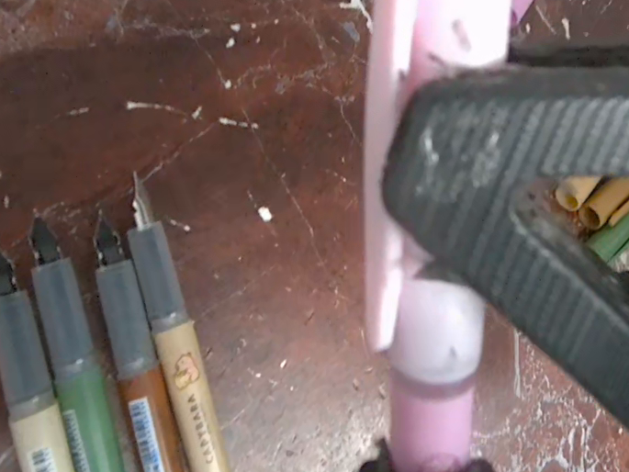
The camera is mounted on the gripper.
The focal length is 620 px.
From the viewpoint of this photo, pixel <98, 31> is 21 centimeters away.
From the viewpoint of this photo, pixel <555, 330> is 7 centimeters away.
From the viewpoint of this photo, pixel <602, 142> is 6 centimeters away.
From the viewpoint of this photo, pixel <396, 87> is 7 centimeters away.
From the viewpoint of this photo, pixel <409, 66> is 7 centimeters away.
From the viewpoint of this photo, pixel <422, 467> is 9 centimeters away.
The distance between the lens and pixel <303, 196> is 23 centimeters.
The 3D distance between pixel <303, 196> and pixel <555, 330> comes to 17 centimeters.
